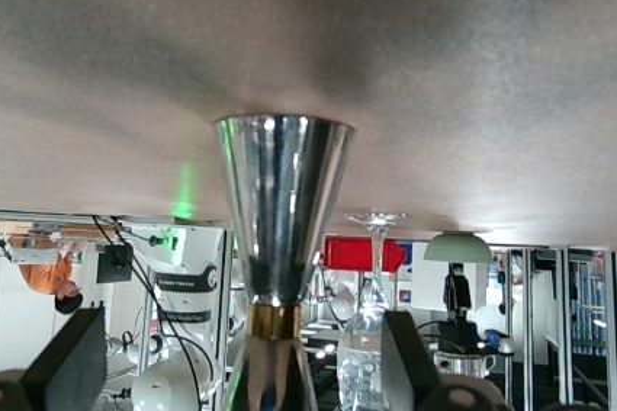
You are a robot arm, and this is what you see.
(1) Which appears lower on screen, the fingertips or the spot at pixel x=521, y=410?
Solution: In the photo, the spot at pixel x=521, y=410 appears lower than the fingertips.
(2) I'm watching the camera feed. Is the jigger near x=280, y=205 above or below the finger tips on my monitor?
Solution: In the photo, the jigger near x=280, y=205 is above the finger tips.
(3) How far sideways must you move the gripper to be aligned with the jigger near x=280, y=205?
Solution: Relative to the jaws, the side-to-side position of the jigger near x=280, y=205 is 0.011 m to the right.
